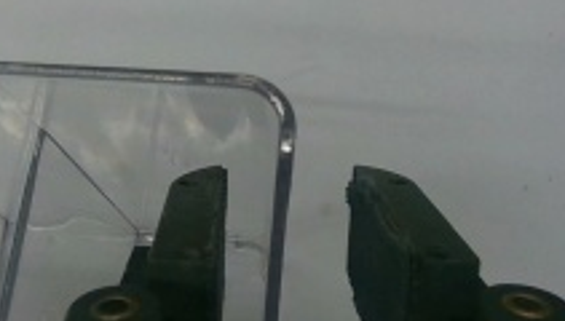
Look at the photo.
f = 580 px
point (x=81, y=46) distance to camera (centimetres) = 19.9
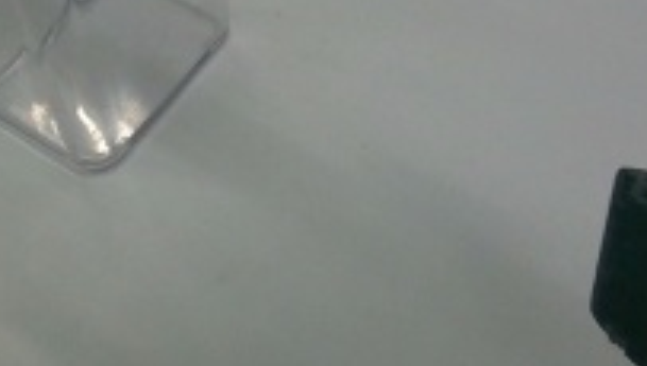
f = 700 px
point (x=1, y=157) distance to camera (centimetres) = 16.4
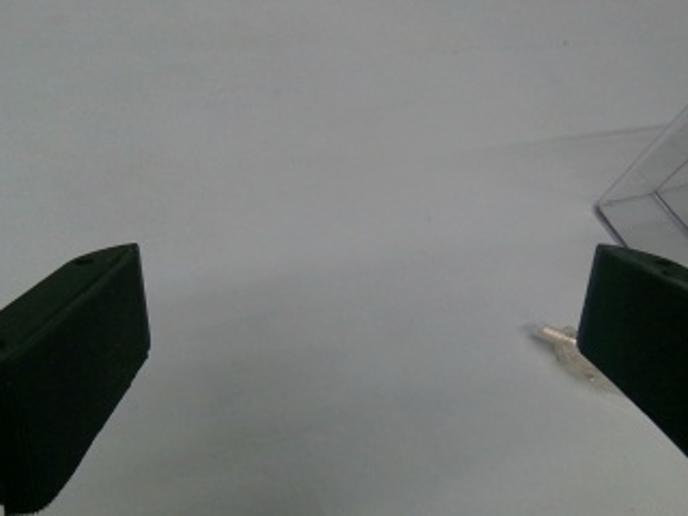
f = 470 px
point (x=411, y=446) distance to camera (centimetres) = 15.9
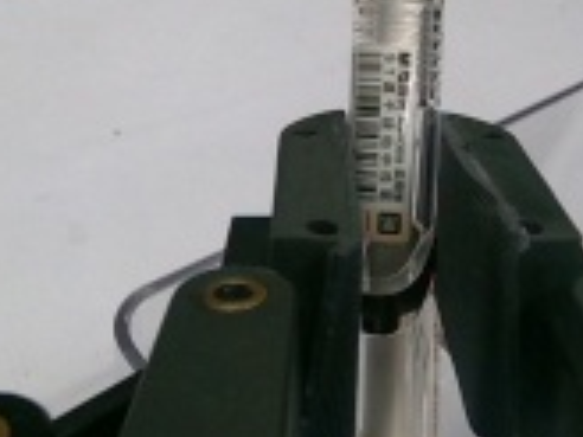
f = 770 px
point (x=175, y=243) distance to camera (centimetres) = 25.5
